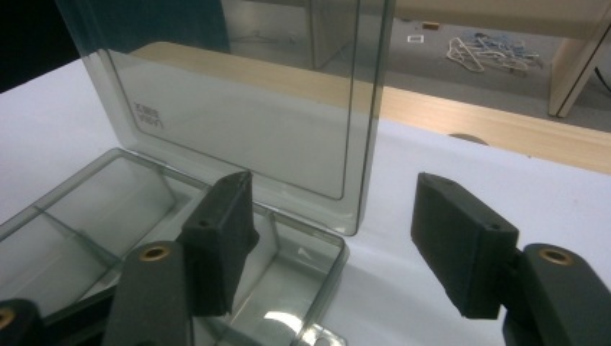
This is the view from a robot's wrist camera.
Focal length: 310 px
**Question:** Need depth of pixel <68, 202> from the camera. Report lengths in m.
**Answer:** ~0.22 meters

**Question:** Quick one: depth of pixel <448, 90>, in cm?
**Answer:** ~156 centimeters

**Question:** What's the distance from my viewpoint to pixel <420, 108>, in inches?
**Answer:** ~14 inches

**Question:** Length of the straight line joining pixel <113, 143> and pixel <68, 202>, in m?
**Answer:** ~0.11 meters

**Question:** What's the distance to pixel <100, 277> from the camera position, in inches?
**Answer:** ~8 inches

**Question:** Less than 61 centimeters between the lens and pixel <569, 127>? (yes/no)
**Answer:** Yes

